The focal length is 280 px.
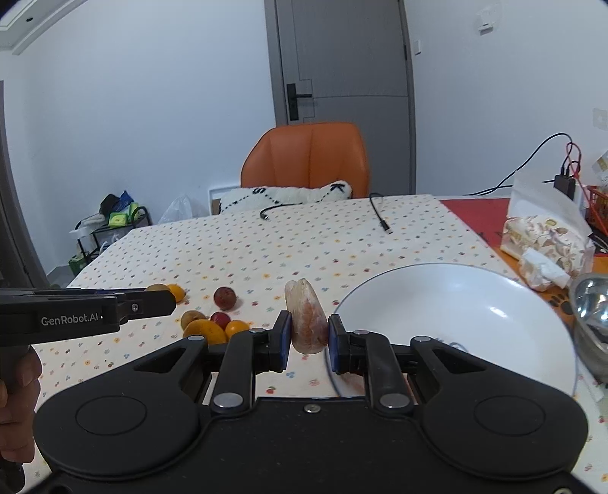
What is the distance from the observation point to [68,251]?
1.838m

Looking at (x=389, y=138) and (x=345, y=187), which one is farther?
(x=389, y=138)

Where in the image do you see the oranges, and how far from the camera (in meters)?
(207, 329), 0.222 meters

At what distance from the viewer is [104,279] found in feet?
1.243

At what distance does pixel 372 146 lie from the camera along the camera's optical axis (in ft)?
5.543

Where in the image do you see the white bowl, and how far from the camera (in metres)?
[456,304], 0.248 metres

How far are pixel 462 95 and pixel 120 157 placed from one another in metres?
2.104

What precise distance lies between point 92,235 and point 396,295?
7.369ft

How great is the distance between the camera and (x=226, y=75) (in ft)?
4.690

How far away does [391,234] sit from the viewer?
430 millimetres

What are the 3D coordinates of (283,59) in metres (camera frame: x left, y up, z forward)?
(0.174, 1.140, 1.406)

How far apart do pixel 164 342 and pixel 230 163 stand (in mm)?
1618

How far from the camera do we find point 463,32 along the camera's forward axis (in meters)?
0.828

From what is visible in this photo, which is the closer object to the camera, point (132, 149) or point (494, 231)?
point (494, 231)

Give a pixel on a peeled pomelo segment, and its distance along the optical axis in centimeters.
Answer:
(306, 320), 12.1 centimeters

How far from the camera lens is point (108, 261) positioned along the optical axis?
443 millimetres

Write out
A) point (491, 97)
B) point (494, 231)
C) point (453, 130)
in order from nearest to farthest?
1. point (494, 231)
2. point (491, 97)
3. point (453, 130)

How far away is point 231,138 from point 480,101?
1393 millimetres

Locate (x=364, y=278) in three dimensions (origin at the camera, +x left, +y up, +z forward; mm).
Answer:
(-61, -33, 331)

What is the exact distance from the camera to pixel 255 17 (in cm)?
126.3
